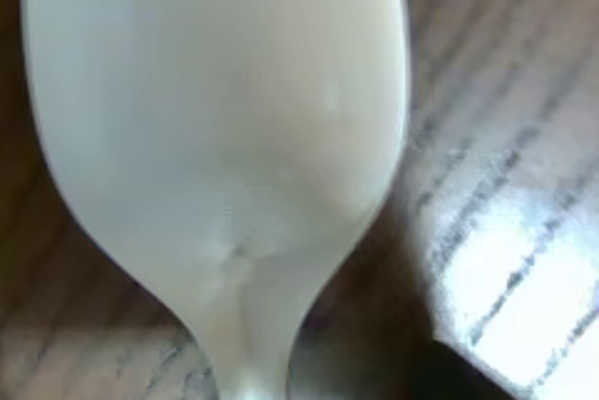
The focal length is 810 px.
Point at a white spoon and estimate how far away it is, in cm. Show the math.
Position in the image: (214, 11)
Edges: (38, 120), (403, 120)
Span in the image = 403 - 38 = 365 px
Real span ≈ 3.7 cm
Depth = focal length × real span / span in the image = 810 × 3.7 / 365 = 8.2 cm
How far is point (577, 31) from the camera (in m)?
0.082
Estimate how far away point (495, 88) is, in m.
0.084
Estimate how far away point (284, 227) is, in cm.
8.6
